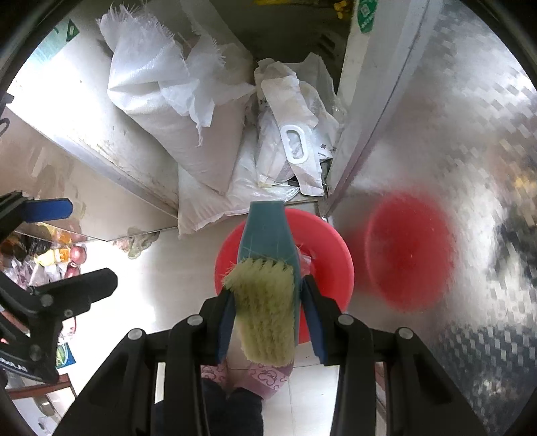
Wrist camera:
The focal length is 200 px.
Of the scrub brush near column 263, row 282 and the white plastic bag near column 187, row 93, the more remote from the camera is the white plastic bag.
